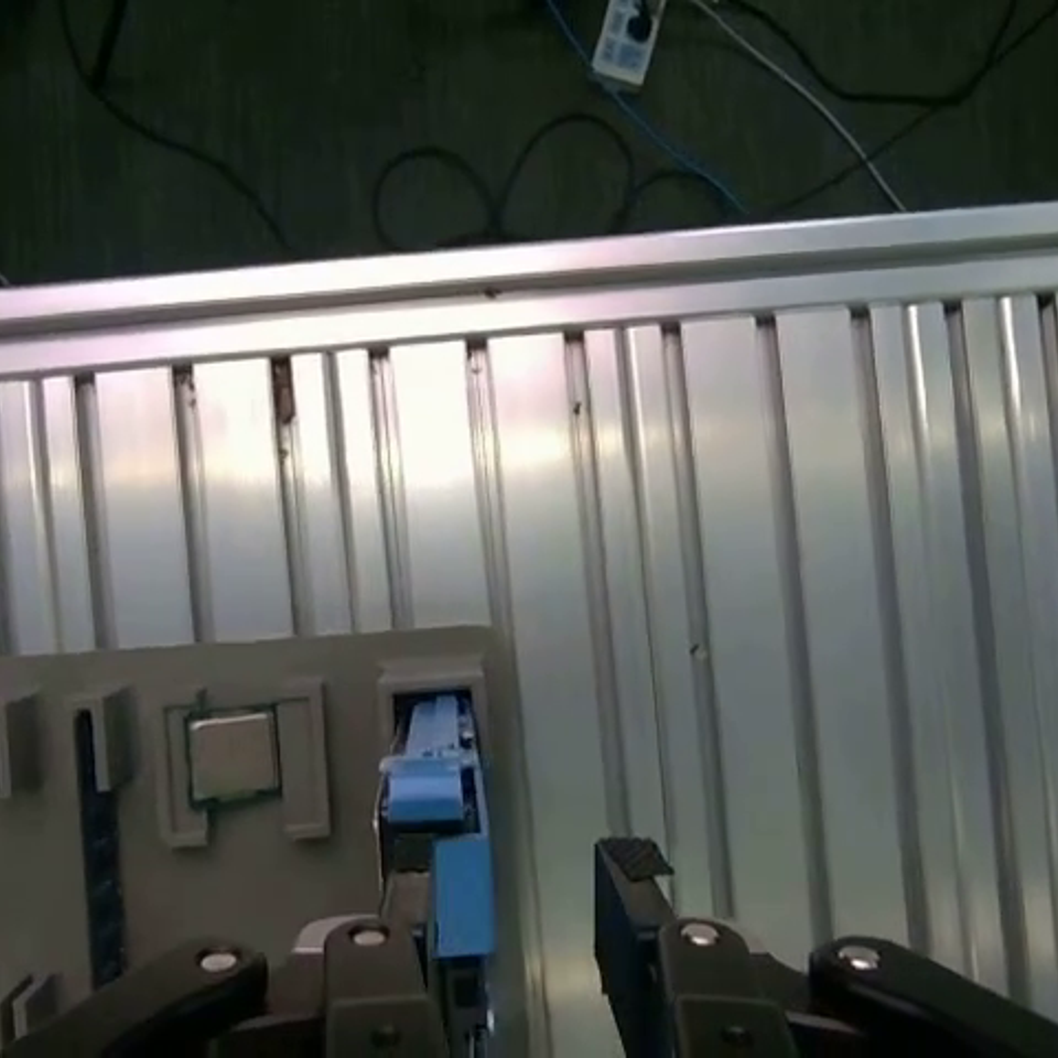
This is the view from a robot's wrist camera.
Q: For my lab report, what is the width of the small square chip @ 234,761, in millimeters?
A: Just about 32mm.
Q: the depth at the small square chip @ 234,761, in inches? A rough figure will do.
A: That's 13in.
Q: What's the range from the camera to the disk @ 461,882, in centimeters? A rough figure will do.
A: Close to 19cm.
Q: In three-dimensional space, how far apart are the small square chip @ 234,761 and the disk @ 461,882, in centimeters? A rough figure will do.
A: Close to 17cm.
